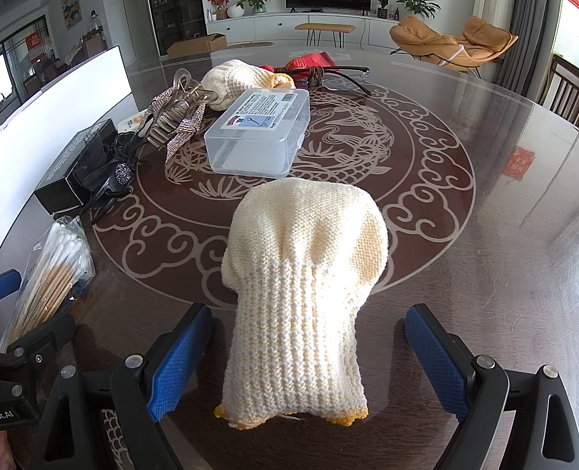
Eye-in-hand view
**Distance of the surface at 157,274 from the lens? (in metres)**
about 0.136 meters

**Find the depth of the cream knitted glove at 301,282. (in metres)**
about 0.082 meters

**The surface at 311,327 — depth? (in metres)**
about 0.073 meters

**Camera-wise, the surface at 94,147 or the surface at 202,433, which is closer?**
the surface at 202,433

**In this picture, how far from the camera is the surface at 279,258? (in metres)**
about 0.086 meters

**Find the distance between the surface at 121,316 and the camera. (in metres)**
about 0.120 meters

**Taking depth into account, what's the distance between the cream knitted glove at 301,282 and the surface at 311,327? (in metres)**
about 0.015 meters

